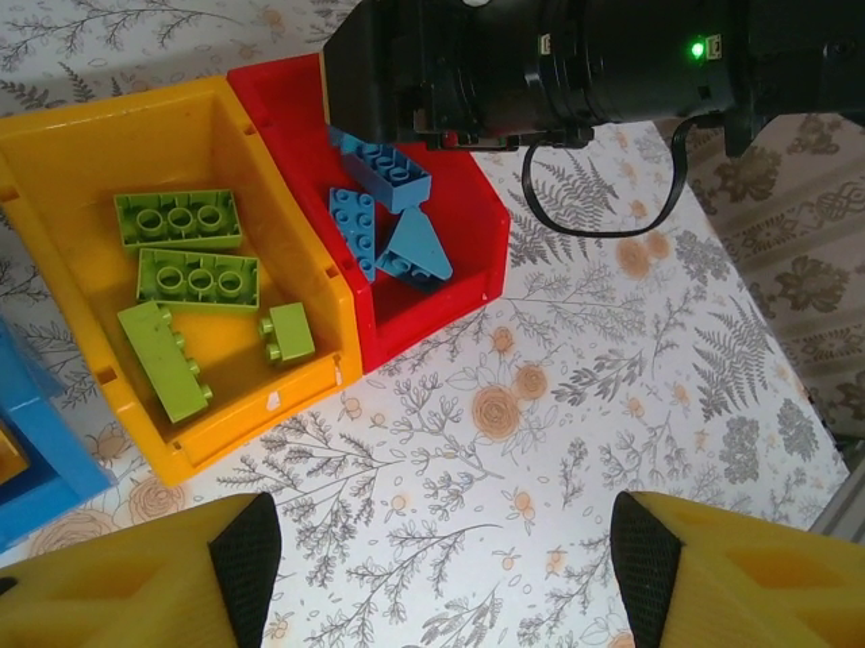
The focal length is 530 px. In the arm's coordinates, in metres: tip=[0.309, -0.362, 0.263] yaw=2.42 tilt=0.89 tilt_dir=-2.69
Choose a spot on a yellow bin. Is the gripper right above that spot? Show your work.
Yellow bin: at (81, 135)
Spot straight below the gripper: (259, 516)
Error right in the image ≈ -0.111 m
Error up in the image ≈ 0.173 m
Image right, in the arm's axes = (cos(yaw), sin(yaw)) = (cos(2.42), sin(2.42)) = (-0.751, 0.661)
Image up, in the arm's axes = (-sin(yaw), cos(yaw)) = (-0.661, -0.751)
Move = error right × image right + error up × image up = -0.111 × (-0.751, 0.661) + 0.173 × (-0.661, -0.751) = (-0.031, -0.203) m
Target = tip + move = (0.309, -0.362) + (-0.031, -0.203) = (0.278, -0.565) m
Distance to move = √((-0.031)² + (-0.203)²) = 0.205 m
Lined up (within 0.02 m)? 0.205 ≥ 0.02, so no
